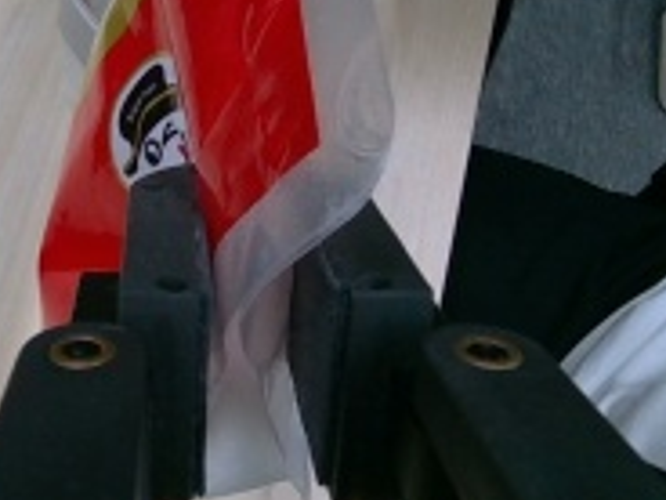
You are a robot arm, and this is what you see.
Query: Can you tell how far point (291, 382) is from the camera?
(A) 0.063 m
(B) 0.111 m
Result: (B) 0.111 m
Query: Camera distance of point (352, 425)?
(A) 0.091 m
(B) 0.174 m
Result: (A) 0.091 m
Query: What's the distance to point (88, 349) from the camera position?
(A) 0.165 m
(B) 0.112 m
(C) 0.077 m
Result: (C) 0.077 m
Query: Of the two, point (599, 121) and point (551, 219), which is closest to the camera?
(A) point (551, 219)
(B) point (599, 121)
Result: (A) point (551, 219)
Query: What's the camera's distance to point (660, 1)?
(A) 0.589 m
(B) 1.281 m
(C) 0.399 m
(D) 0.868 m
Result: (B) 1.281 m
